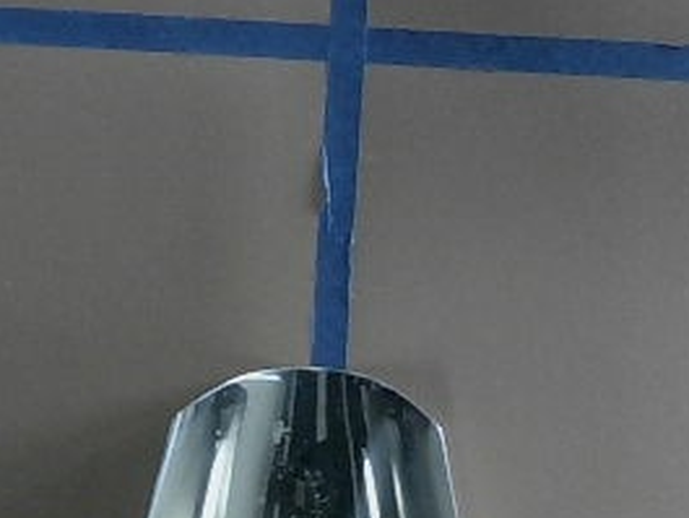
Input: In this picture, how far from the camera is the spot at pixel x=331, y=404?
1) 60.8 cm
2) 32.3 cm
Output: 2
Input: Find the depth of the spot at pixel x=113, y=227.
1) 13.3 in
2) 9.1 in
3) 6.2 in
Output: 1
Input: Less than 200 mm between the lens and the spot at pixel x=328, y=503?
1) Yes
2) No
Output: 2
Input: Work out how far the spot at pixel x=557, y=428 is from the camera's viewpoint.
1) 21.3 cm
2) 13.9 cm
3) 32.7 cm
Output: 3
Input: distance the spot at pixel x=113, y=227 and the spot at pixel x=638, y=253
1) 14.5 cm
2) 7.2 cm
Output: 1
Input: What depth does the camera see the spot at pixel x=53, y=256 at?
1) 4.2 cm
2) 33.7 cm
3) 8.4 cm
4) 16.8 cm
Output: 2
